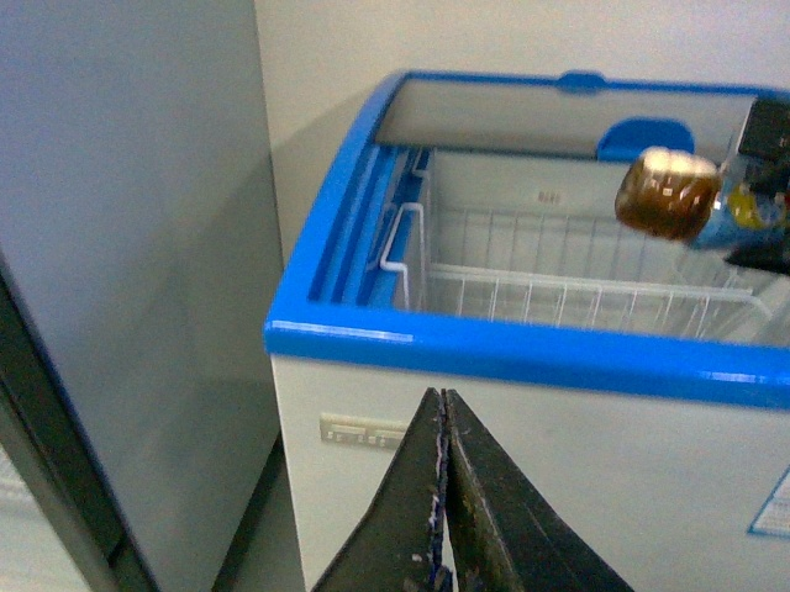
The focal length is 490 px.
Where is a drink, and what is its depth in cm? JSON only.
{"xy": [667, 193], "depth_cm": 30.9}
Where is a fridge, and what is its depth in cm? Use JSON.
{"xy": [519, 352], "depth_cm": 26.0}
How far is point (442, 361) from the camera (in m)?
0.27
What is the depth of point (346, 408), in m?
0.30
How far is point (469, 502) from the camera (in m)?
0.07
